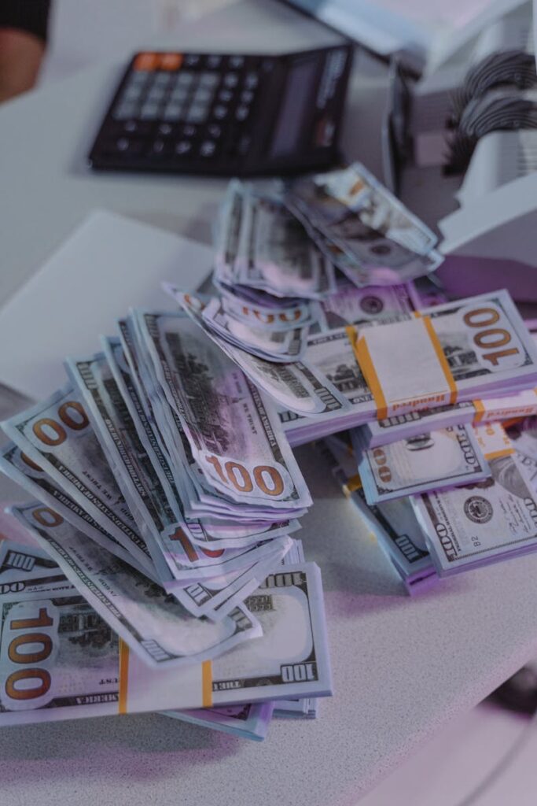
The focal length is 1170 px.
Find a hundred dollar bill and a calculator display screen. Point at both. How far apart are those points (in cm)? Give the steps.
Hundred dollar bill: pixel (157, 508), depth: about 60.7 cm
Calculator display screen: pixel (293, 108), depth: about 83.6 cm
Offset in the image plane: about 27.6 cm
Depth offset = 83.6 - 60.7 = 22.9 cm
Distance = sqrt(offset in the image plane^2 + depth offset^2) = sqrt(27.6^2 + 22.9^2) = 35.9 cm
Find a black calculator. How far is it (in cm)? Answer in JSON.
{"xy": [226, 113], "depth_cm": 83.4}
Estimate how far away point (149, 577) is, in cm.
60.0
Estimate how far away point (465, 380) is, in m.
0.641
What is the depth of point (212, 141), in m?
0.823
